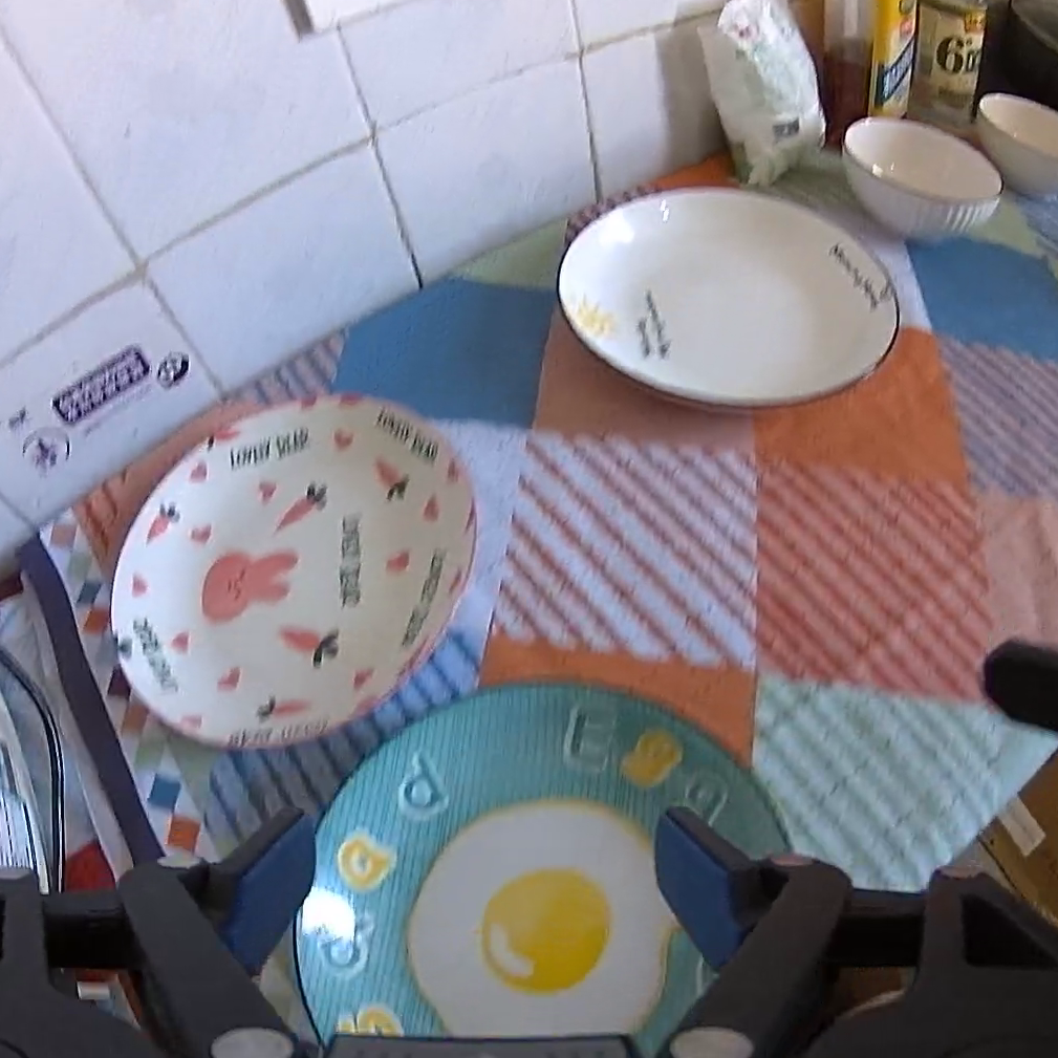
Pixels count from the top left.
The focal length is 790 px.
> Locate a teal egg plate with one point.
[521, 832]
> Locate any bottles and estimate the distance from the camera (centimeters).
[924, 50], 43.8 centimetres
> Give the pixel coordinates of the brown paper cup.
not in view
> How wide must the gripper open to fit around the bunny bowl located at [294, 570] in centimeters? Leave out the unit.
19.6
